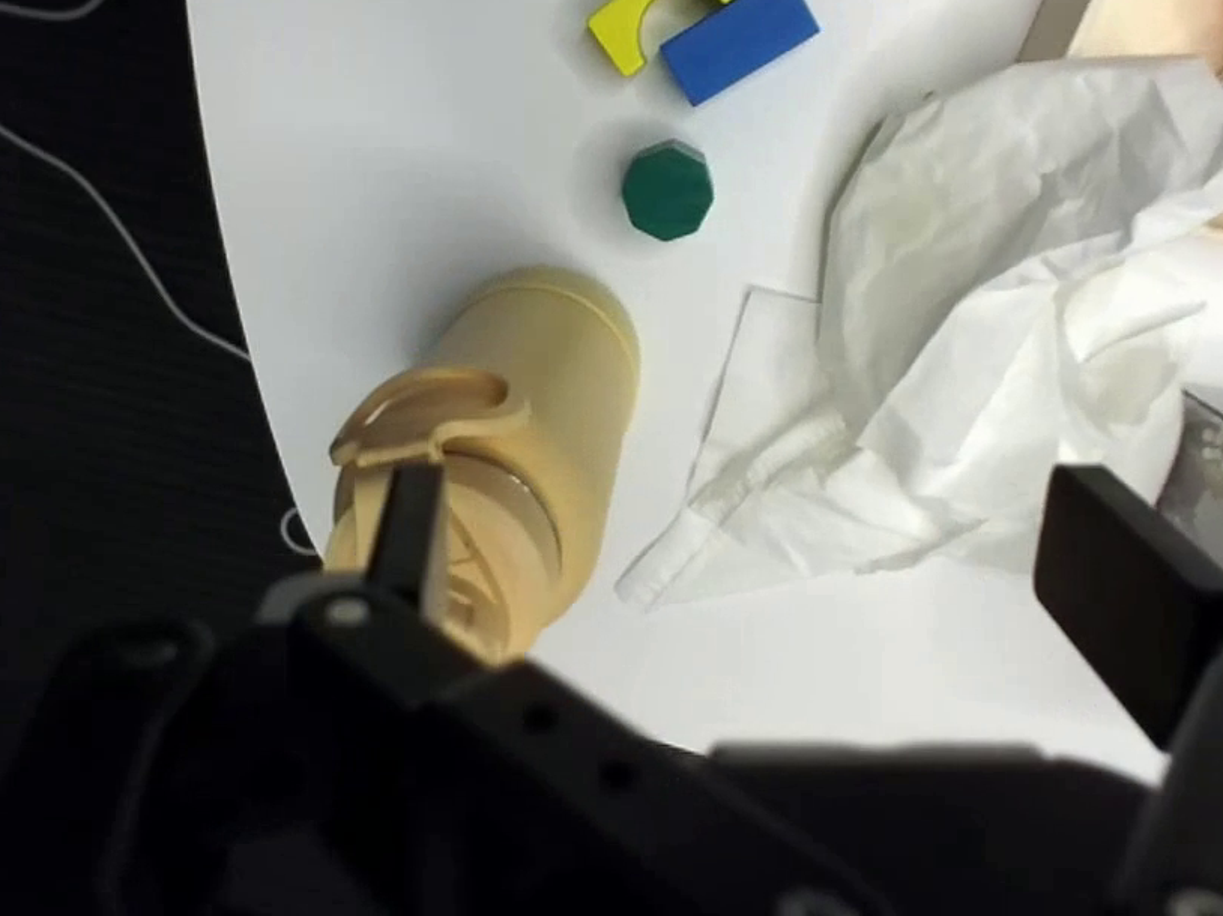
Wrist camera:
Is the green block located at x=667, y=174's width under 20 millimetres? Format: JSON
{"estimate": false}
